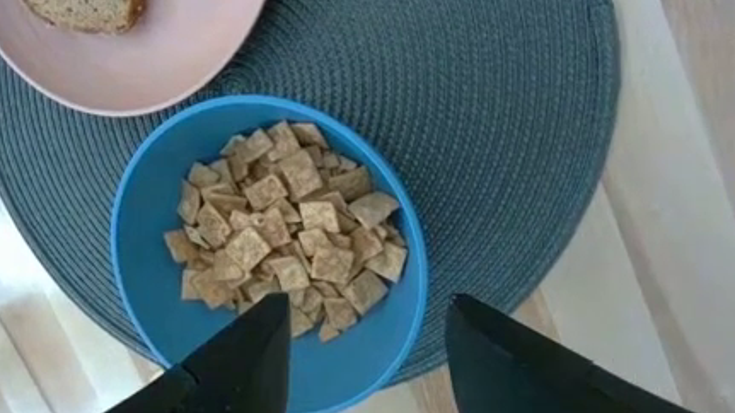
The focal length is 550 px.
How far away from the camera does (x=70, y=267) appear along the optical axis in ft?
1.148

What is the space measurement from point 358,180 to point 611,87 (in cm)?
12.2

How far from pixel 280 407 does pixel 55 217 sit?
0.318 meters

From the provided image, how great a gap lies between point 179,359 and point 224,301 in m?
0.038

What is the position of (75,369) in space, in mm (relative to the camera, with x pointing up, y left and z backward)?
(-116, 207, -371)

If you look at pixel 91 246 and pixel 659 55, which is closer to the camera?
pixel 659 55

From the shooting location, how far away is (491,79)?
0.270 metres

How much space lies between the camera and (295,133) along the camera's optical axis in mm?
269

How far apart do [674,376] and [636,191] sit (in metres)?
0.096

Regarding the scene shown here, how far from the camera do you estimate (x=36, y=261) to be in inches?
14.04

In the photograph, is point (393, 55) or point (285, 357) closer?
point (285, 357)

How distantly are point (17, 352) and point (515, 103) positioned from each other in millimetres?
378

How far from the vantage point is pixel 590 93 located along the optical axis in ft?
0.864

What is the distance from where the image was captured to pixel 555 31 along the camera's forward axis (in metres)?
0.261

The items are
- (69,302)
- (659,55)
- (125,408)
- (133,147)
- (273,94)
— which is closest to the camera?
(125,408)

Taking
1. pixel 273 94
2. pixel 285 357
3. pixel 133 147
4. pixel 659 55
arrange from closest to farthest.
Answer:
1. pixel 285 357
2. pixel 659 55
3. pixel 273 94
4. pixel 133 147

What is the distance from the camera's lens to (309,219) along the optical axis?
0.266 m

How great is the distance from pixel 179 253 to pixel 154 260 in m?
0.014

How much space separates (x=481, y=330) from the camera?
0.291 ft

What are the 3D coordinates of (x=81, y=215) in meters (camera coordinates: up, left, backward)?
(-0.006, 0.184, -0.339)

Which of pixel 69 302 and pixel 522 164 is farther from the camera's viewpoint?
pixel 69 302

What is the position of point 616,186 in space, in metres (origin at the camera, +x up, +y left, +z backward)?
(0.009, -0.116, -0.270)

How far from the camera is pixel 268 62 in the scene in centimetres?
29.1
